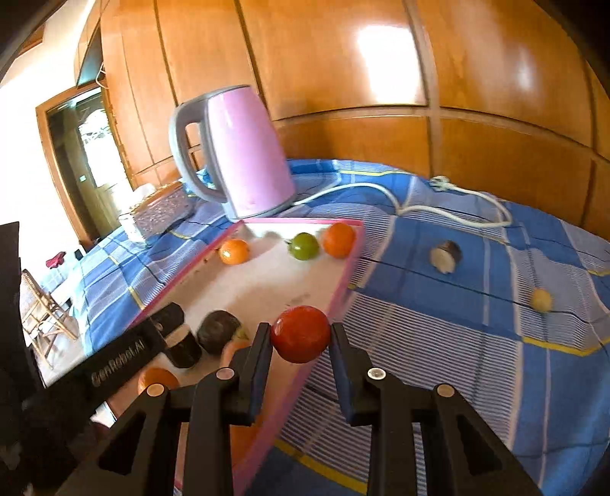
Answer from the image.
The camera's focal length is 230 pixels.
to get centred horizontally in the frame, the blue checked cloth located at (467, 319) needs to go left.
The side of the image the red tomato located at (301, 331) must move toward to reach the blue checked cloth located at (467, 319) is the right.
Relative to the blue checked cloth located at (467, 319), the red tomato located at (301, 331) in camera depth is closer.
